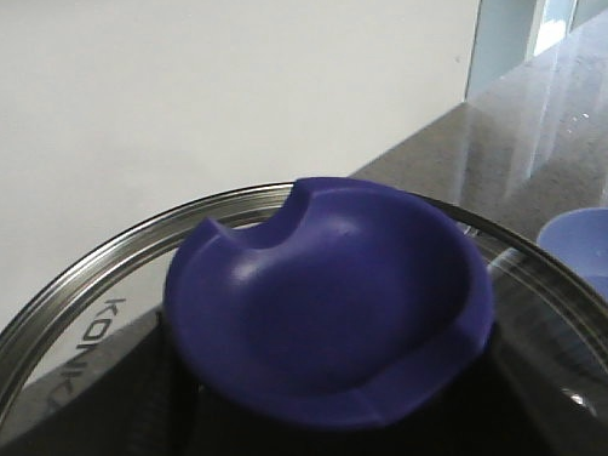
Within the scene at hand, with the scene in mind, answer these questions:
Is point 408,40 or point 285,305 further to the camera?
point 408,40

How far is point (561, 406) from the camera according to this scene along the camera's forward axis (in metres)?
0.082

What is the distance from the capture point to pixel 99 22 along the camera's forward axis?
33.0 cm

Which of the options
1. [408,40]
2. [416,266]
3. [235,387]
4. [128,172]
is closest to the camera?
[235,387]

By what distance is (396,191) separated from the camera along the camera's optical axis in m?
0.123

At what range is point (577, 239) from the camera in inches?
17.69

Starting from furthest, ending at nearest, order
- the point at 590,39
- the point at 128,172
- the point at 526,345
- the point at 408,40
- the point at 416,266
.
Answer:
1. the point at 590,39
2. the point at 408,40
3. the point at 128,172
4. the point at 526,345
5. the point at 416,266

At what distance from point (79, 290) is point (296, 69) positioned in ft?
1.102

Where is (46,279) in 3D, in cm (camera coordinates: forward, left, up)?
(37.6, 15.6, -3.1)

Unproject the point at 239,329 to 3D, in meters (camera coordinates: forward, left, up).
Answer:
(0.107, 0.011, -0.018)

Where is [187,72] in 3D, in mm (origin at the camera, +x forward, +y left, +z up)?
(390, 77, 102)

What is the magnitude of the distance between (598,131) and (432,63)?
0.731ft

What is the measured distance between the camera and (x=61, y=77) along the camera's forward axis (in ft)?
1.072

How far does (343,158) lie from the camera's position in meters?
0.580

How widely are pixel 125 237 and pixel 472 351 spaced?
118mm

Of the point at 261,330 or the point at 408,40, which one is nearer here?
the point at 261,330

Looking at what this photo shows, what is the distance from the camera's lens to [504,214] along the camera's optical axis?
555 millimetres

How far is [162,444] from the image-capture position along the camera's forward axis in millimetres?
94

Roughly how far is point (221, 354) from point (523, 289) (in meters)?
0.111

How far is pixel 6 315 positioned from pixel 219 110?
0.186m

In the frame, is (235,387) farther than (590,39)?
No

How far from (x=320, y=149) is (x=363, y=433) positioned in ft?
1.444

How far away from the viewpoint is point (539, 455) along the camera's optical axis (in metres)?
0.077
